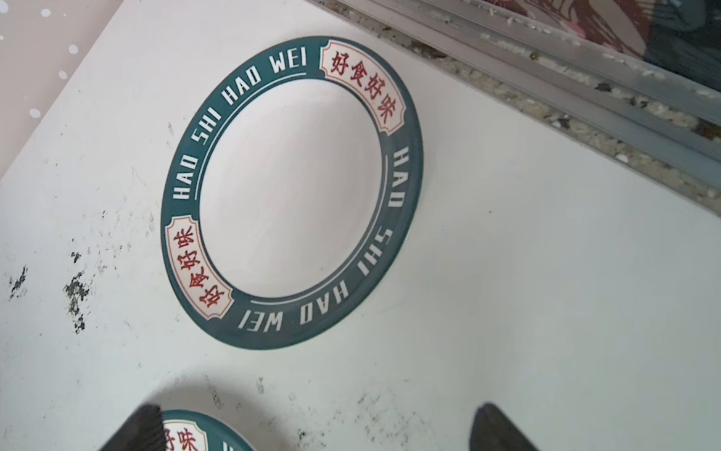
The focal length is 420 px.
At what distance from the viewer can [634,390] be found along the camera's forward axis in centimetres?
17.3

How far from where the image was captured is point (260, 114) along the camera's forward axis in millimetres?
278

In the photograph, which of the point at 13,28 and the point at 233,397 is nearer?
the point at 233,397

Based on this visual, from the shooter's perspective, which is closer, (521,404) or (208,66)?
(521,404)

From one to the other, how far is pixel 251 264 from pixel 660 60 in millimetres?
247

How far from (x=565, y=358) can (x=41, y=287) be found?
0.388 metres

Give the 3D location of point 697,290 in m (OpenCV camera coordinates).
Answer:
(0.124, 0.021, 0.172)

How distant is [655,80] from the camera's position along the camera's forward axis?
0.234 m

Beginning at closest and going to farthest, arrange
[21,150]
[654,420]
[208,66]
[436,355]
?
[654,420] → [436,355] → [208,66] → [21,150]

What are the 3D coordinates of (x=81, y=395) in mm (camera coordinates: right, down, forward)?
(-199, 112, 286)

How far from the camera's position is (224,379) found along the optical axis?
24.6 centimetres

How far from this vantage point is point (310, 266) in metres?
0.239

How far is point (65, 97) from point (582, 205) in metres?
0.473

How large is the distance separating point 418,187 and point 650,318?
101 millimetres

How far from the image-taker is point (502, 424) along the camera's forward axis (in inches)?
3.65

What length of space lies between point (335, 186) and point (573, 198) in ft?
0.398

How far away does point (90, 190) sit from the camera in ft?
1.124

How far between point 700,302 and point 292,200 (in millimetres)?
192

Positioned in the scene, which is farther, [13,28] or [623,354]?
[13,28]

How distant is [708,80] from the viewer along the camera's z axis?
0.718 ft

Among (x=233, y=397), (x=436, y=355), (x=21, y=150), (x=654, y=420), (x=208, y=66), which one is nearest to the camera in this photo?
(x=654, y=420)

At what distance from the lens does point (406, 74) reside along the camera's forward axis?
0.801 feet

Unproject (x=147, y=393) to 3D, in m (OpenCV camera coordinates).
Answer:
(-0.139, 0.101, 0.265)
